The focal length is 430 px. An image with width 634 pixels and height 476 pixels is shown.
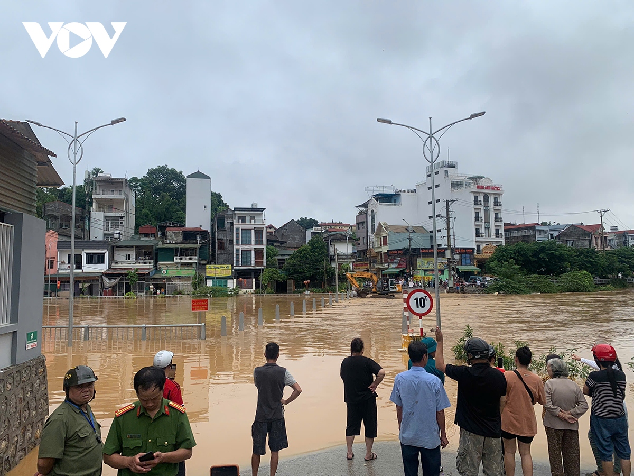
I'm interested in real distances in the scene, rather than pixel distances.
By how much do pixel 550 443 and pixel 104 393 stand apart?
8.81 m

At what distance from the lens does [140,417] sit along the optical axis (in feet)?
10.6

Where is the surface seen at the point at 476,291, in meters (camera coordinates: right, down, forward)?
(19.80, 6.67, 54.00)

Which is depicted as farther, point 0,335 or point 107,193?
point 107,193

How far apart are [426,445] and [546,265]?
2437 inches

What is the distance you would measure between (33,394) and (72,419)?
4.10 meters

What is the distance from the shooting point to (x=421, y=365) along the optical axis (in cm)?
459

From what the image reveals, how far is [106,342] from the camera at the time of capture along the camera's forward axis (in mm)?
16297

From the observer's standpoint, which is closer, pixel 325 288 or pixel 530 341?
pixel 530 341

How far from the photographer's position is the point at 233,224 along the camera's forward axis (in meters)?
62.5

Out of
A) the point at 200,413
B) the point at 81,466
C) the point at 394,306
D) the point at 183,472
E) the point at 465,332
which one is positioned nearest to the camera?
the point at 81,466

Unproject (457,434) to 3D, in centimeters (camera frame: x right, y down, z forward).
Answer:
(227, 318, 704)

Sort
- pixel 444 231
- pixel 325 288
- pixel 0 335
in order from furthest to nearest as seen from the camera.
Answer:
pixel 444 231 → pixel 325 288 → pixel 0 335

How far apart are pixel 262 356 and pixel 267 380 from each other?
28.8 feet

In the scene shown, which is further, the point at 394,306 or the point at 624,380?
the point at 394,306

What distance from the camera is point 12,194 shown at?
7.00 metres

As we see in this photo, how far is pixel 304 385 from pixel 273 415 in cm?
519

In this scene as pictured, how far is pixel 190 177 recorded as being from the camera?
6831 centimetres

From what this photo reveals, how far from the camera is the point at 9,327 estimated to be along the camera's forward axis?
20.5 ft

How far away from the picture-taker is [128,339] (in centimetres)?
1697

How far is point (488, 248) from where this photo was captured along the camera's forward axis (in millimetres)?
67875

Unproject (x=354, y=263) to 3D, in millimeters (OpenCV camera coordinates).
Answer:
(6201, 4178, 72312)

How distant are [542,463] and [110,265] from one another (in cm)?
5874
